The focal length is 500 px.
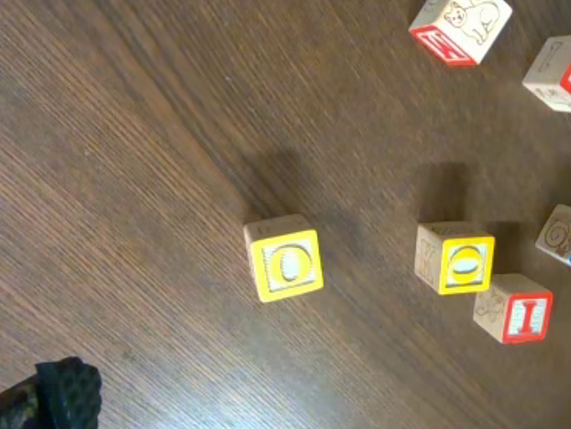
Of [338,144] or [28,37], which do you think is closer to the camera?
[28,37]

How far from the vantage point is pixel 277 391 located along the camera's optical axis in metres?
0.28

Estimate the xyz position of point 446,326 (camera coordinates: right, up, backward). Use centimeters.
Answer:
(9.7, -6.7, -29.5)

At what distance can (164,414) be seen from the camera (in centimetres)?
27.3

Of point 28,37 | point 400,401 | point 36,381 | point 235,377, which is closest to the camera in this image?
point 36,381

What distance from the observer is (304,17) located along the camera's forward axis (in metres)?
0.24

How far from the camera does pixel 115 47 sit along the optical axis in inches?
8.88

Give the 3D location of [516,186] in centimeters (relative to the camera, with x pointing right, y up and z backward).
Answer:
(13.5, 1.6, -28.1)

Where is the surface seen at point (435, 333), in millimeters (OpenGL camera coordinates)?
(90, -72, -295)

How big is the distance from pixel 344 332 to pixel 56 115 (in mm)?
179

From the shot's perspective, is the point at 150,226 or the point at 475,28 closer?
the point at 475,28

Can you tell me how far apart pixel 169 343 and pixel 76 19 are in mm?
156

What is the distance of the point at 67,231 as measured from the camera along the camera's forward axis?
0.24 metres

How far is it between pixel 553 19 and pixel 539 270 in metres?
0.15

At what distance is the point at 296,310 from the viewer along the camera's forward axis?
0.895ft

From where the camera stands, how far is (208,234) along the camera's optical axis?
0.25m

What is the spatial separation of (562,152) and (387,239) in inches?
4.74

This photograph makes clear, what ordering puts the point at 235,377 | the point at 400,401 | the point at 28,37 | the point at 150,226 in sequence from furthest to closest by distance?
the point at 400,401, the point at 235,377, the point at 150,226, the point at 28,37

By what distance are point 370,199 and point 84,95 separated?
14.4 cm

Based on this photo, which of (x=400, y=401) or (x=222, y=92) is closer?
(x=222, y=92)

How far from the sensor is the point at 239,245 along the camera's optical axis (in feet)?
0.84

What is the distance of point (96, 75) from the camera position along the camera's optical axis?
0.23m

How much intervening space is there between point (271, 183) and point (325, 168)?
2.9cm
